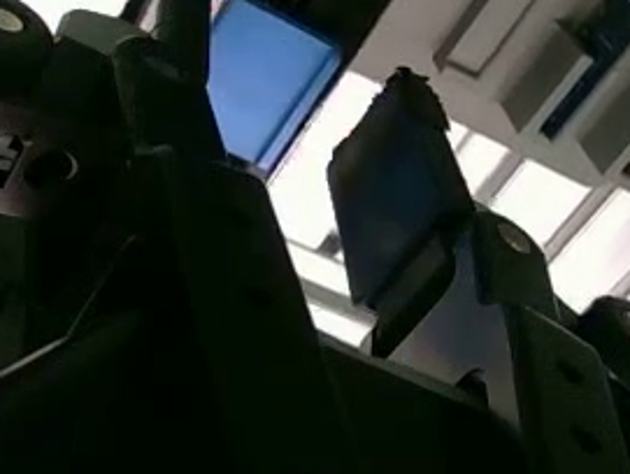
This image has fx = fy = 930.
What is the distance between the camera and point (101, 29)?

4.7 inches

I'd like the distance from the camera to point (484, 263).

4.6 inches

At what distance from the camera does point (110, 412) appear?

3.0 inches

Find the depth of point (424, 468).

3.4 inches

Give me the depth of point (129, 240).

3.6 inches

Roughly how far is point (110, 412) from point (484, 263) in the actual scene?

2.2 inches

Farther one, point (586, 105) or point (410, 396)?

Point (586, 105)

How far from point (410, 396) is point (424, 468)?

0.3 inches

